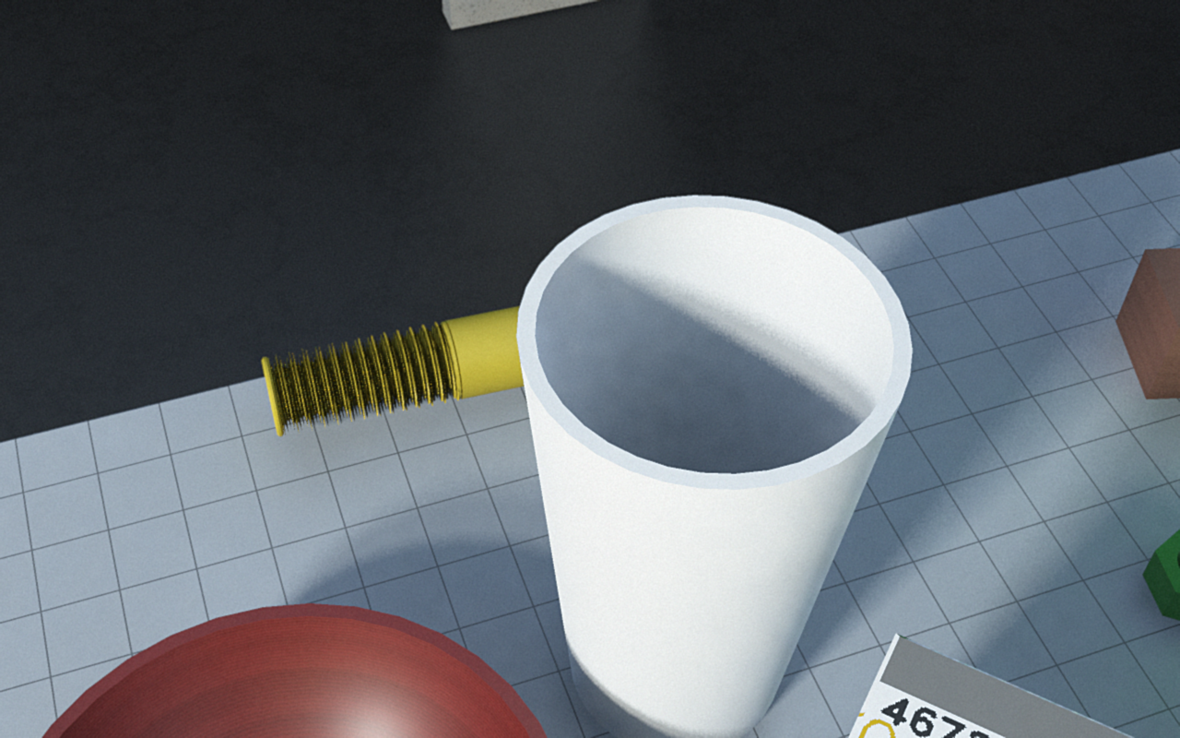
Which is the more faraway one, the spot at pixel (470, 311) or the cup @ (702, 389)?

The spot at pixel (470, 311)

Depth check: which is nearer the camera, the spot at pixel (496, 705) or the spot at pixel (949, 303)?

The spot at pixel (496, 705)

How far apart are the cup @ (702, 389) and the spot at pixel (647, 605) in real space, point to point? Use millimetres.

54 mm

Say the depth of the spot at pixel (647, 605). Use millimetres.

269 mm

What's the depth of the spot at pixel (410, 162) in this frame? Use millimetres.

1652 mm

